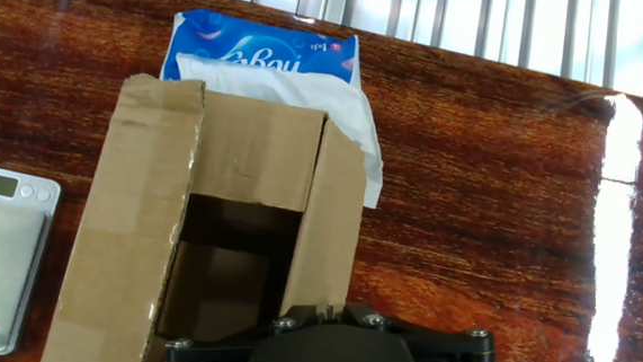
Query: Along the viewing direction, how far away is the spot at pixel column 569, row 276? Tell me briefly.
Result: 41.6 centimetres from the camera.
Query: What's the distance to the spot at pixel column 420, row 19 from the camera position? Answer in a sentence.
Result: The camera is 44.7 centimetres from the spot at pixel column 420, row 19.
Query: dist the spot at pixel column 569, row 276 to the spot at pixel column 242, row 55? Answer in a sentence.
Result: They're about 31.5 centimetres apart.
